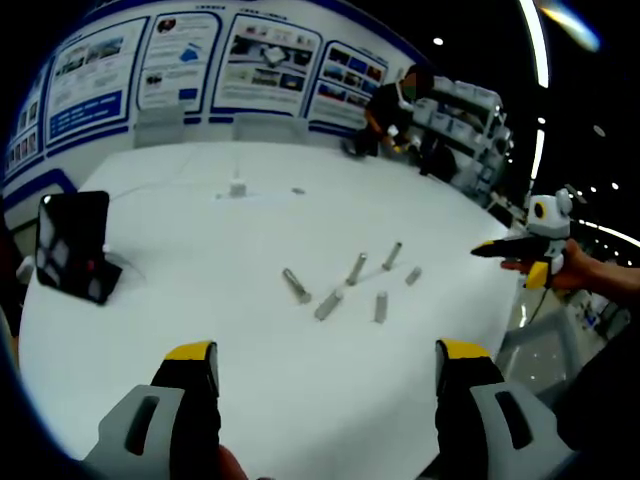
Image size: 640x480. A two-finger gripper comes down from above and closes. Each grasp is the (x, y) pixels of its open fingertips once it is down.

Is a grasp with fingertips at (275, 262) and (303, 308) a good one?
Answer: No

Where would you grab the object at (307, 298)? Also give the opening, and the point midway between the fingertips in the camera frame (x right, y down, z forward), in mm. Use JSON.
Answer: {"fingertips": [[285, 264], [309, 308]], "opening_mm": 83, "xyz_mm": [-38, 56, 294]}

